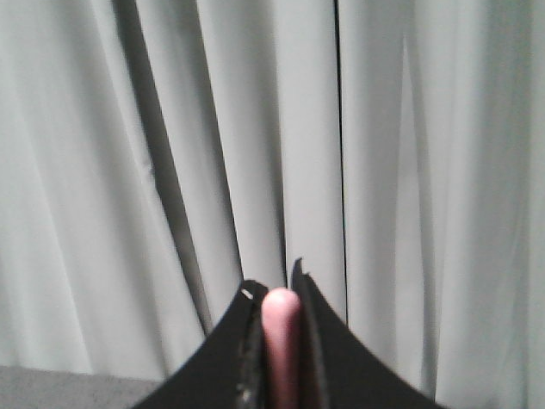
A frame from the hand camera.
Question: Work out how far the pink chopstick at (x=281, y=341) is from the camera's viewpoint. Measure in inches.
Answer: approximately 3.6 in

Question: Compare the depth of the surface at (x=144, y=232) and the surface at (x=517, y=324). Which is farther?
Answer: the surface at (x=144, y=232)

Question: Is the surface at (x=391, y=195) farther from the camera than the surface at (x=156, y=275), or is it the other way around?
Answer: the surface at (x=156, y=275)

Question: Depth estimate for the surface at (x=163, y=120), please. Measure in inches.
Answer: approximately 20.9 in

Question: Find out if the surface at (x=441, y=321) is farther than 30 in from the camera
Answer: no

